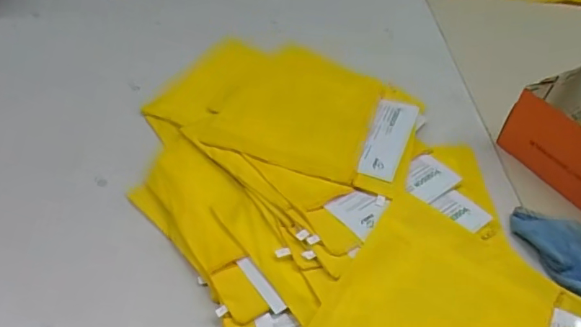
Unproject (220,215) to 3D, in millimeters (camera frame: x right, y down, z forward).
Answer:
(-91, 68, 619)

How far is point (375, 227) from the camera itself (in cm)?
60.6

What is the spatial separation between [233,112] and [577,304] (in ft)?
1.785

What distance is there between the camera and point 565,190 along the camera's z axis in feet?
2.350

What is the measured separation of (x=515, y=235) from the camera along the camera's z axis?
65.9 cm

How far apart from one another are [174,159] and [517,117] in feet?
1.734

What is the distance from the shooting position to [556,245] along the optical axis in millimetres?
624

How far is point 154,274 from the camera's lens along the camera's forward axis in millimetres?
578

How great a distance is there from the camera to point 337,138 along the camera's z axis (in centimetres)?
76.0

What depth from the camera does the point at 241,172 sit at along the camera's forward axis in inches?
26.18

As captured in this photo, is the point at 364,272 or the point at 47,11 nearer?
the point at 364,272

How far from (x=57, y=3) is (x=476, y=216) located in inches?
38.54

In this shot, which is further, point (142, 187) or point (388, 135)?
point (388, 135)

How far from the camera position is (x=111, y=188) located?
67.1 cm

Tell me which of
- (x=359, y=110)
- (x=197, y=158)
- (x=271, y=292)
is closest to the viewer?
(x=271, y=292)

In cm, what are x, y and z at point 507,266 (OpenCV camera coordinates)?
(27.2, 12.9, 59.9)

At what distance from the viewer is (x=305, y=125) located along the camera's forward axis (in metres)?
0.776

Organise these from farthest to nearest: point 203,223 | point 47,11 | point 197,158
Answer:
point 47,11 → point 197,158 → point 203,223

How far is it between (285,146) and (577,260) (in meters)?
0.426

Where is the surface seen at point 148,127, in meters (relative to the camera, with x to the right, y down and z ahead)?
(-0.225, -0.056, 0.756)

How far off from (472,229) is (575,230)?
14.4 centimetres

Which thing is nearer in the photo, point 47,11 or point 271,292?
point 271,292

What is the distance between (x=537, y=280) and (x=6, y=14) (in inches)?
43.63
